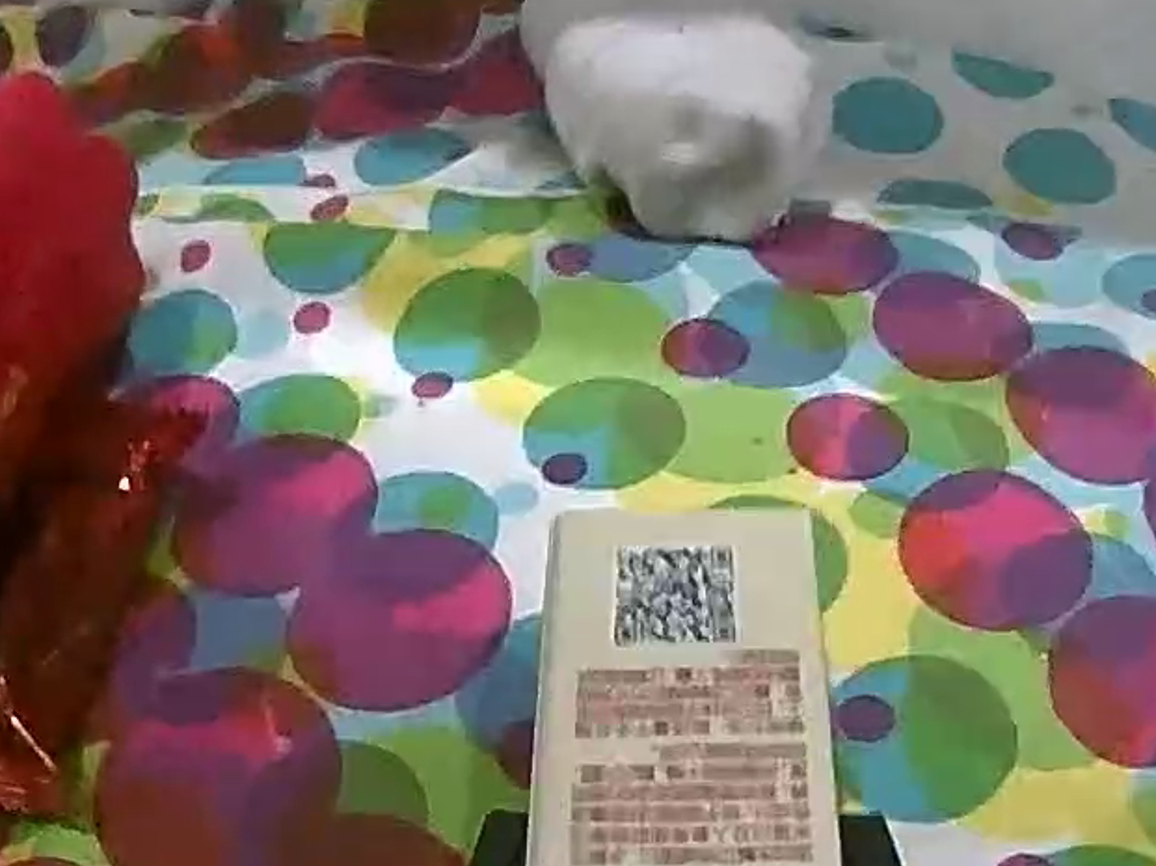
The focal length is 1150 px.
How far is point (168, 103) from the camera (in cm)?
24.9
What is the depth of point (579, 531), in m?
0.123
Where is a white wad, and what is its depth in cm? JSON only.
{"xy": [680, 120], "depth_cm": 18.2}
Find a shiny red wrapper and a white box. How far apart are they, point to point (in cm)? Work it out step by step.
Shiny red wrapper: at (34, 656), depth ≈ 13.1 cm
White box: at (685, 786), depth ≈ 10.5 cm
Difference across the image ≈ 8.4 cm
Depth difference = 13.1 − 10.5 = 2.6 cm
Straight-line distance = √(difference across the image² + depth difference²) = √(8.4² + 2.6²) = 8.8 cm
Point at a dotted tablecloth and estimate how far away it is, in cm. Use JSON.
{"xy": [1058, 600], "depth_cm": 15.5}
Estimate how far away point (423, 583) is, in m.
0.158
